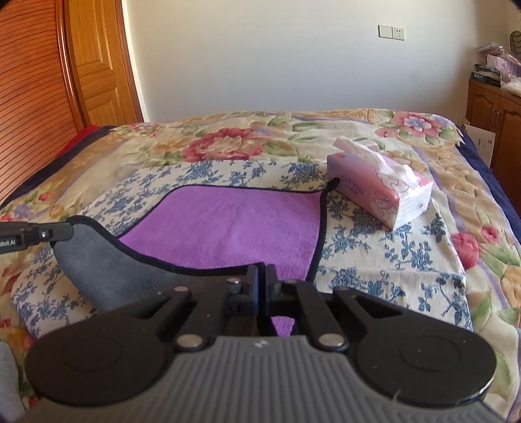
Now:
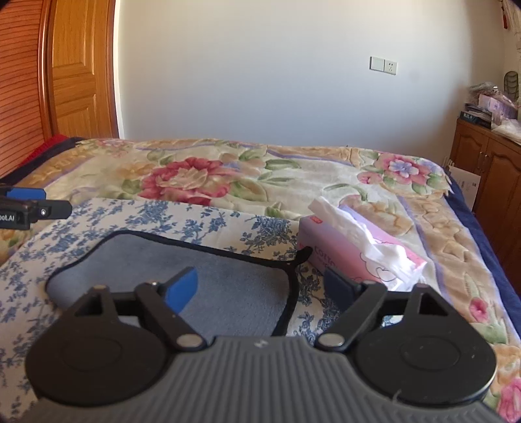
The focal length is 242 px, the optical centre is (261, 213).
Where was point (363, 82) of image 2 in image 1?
[374, 49]
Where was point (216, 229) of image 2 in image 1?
[258, 175]
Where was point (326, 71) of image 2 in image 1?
[338, 42]
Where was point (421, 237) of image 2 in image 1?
[434, 177]
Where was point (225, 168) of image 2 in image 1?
[257, 133]
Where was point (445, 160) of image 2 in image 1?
[461, 120]
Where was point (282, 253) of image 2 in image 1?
[316, 187]
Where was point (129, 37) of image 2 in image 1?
[141, 30]
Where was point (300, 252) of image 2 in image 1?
[330, 182]
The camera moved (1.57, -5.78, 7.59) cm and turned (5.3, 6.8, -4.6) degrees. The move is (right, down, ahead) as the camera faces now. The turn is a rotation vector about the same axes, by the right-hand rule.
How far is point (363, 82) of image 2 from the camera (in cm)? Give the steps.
Match in image 1: (374, 49)
Lens distortion: too large to triangulate
Depth ≈ 120.2 cm
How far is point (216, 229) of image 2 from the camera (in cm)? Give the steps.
Match in image 1: (258, 175)
Lens distortion: small
Corrected for the turn = (258, 175) rotated by (-5.3, -6.8, 4.6) degrees = (231, 196)
Shift in y = 196 - 229 = -33 px
Pixels from centre = 196 - 213 = -17 px
Depth = (focal length * move down - pixels from centre * move ahead) / shift = (242 * (-5.78) - (-17) * 7.59) / (-33) = (-1398.76 - (-129.03)) / (-33) = -1269.73 / (-33) = 38.5 cm
